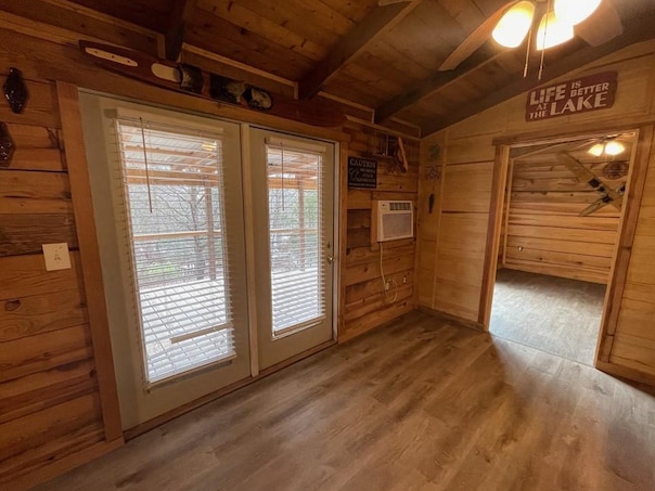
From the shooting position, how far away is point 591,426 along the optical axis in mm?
1755

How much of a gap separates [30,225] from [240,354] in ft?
4.53

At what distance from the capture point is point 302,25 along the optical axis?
1.73 meters

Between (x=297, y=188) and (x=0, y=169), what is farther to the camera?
(x=297, y=188)

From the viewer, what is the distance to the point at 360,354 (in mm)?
2580

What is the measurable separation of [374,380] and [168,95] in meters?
2.32

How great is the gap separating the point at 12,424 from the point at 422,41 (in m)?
3.15

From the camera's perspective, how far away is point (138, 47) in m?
1.53

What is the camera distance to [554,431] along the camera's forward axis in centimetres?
171

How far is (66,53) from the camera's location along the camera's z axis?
1317 mm

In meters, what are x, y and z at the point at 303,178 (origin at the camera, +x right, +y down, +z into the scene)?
(-0.19, -0.53, 2.28)

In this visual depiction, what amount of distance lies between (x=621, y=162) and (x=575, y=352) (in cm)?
397

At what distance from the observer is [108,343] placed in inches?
59.7

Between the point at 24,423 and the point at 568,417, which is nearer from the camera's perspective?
the point at 24,423

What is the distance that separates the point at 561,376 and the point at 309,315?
6.91 ft

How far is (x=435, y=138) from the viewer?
3.24m

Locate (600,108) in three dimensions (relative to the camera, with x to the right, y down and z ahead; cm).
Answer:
(213, -106, 224)

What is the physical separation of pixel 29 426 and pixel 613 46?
4.30 meters

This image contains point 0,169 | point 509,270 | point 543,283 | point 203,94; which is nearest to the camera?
point 0,169

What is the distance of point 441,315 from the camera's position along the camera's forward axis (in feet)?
11.1

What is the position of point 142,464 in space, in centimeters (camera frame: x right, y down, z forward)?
(-97, 116, 150)

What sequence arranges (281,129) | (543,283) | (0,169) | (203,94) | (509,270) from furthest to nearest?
(509,270), (543,283), (281,129), (203,94), (0,169)

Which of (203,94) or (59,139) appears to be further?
(203,94)
